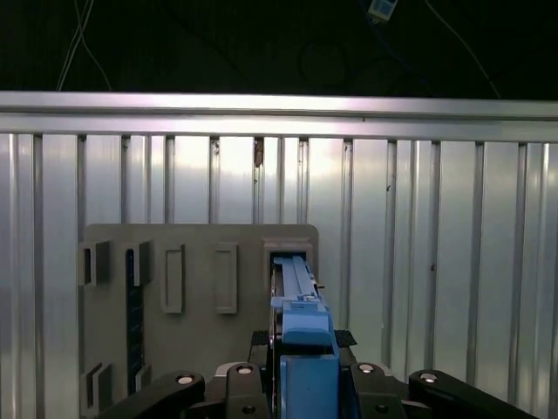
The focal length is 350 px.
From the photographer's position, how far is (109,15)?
1.087m

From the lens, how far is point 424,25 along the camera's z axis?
42.92 inches

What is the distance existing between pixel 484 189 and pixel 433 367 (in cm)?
16.6

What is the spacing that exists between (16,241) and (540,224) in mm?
473

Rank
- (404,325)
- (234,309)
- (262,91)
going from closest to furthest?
(234,309)
(404,325)
(262,91)

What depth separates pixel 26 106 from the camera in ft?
0.991

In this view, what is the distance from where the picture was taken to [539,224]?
0.310 m

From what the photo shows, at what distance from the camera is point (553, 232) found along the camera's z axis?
1.011ft

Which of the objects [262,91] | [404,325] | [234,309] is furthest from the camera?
[262,91]

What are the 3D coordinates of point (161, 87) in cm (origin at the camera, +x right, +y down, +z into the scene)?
(-36.5, -39.8, 109.2)

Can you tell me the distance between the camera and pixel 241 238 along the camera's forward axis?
0.983 feet

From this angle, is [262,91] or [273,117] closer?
[273,117]

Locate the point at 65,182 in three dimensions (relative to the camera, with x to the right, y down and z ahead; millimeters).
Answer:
(-188, -28, 306)

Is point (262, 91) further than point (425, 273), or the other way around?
point (262, 91)

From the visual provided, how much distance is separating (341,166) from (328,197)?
30 millimetres

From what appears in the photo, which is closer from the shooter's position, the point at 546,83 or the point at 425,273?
the point at 425,273

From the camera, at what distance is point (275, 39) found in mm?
1084

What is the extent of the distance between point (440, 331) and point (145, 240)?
275 millimetres

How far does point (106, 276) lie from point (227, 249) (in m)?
0.107

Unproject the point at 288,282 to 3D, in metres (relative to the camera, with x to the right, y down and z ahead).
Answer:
(0.006, 0.036, 0.183)

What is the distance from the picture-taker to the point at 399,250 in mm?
310

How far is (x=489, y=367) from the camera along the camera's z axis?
0.311 metres

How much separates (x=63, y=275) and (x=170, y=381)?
25.9cm
